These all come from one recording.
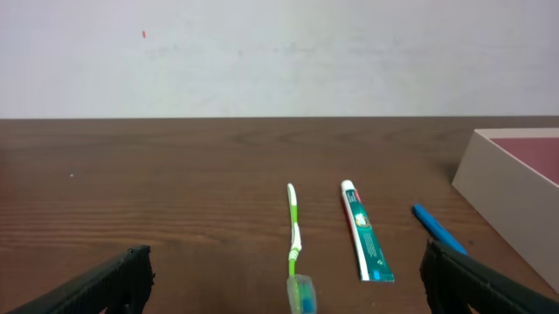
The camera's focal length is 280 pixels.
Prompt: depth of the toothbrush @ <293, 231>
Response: around 32.8 cm

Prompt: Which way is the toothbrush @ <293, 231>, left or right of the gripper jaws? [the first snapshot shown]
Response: right

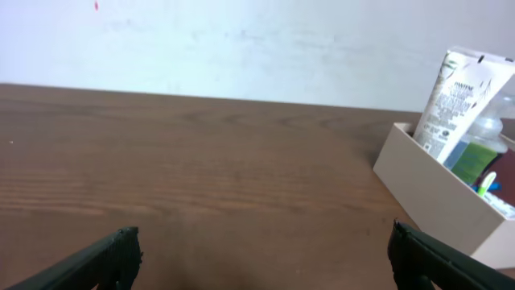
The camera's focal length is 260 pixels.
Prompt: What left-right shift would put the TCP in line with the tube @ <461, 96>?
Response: 25.6 cm right

